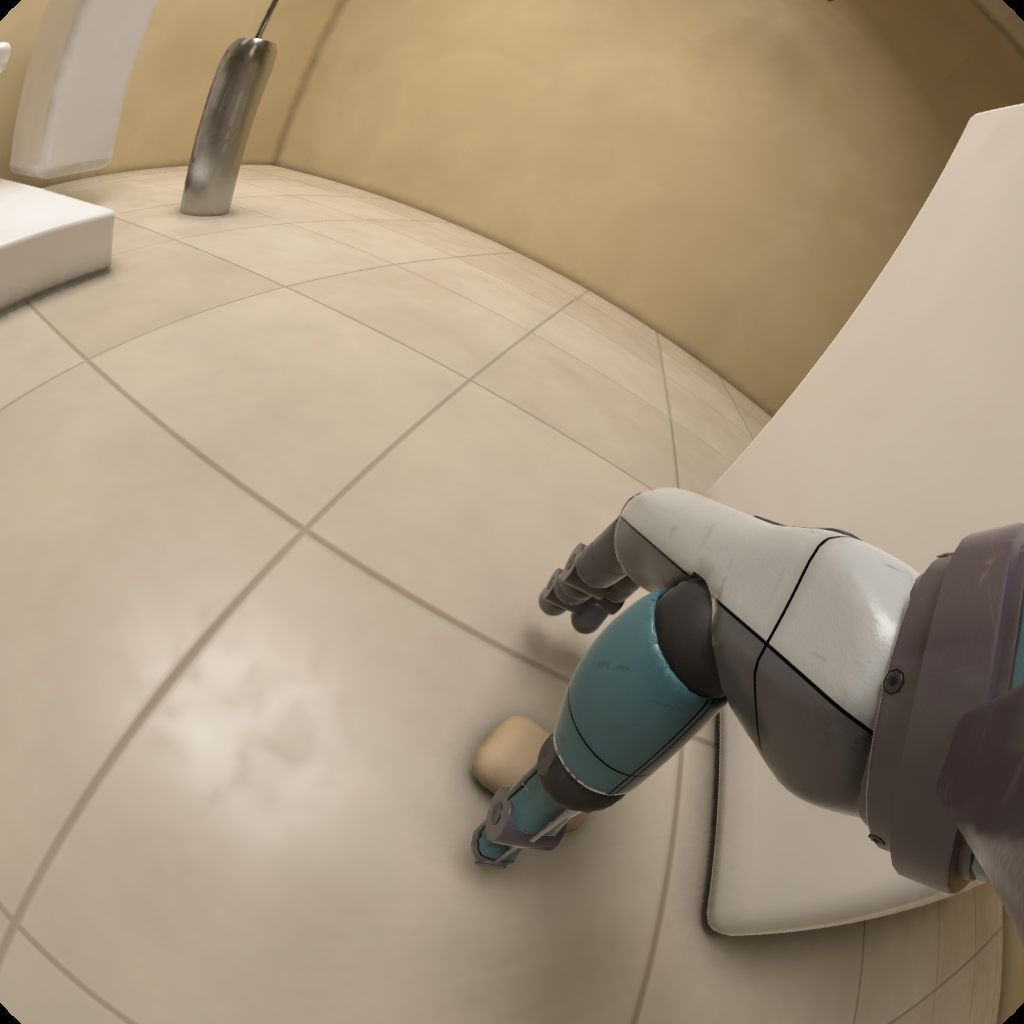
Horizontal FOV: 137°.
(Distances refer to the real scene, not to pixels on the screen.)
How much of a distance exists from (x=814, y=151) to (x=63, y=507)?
196.3 cm

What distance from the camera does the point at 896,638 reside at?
4.6 centimetres

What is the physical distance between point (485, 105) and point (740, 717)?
1852 millimetres

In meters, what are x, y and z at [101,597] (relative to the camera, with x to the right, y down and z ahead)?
(-0.223, 0.047, 0.153)

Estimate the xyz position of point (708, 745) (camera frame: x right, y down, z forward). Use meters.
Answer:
(0.150, 0.178, 0.268)

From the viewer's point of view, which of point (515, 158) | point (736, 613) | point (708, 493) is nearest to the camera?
point (736, 613)

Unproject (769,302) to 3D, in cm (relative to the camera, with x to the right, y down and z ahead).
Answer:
(94.1, -76.5, 123.6)

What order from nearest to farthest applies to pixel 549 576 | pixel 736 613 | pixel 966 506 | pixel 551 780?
1. pixel 736 613
2. pixel 551 780
3. pixel 966 506
4. pixel 549 576

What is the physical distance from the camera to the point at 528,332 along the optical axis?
71.5cm

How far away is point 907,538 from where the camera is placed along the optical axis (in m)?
0.189

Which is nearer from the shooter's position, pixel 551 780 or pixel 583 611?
pixel 551 780

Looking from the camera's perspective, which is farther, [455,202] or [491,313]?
[455,202]

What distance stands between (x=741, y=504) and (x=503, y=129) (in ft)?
5.209

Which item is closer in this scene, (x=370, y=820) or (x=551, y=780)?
(x=551, y=780)

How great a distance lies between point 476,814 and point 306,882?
9.3 centimetres

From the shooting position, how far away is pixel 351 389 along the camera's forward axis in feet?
1.230

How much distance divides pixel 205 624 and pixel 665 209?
164.9 centimetres

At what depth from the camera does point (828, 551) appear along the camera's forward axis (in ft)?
0.213

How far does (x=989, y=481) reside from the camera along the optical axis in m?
0.133

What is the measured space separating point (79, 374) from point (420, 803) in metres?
0.431

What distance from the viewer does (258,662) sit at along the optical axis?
0.184 m

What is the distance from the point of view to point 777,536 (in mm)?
78

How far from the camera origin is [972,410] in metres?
0.156
